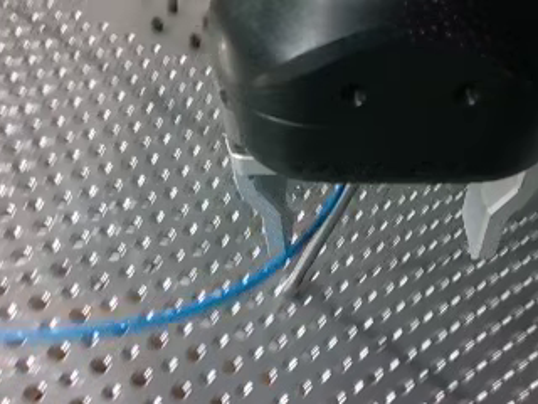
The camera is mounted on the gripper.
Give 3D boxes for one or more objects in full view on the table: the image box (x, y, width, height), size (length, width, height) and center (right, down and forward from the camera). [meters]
1. thin metal rod: [279, 185, 79, 108], [0.015, 0.011, 0.088], [0.025, 0.024, 0.278] m

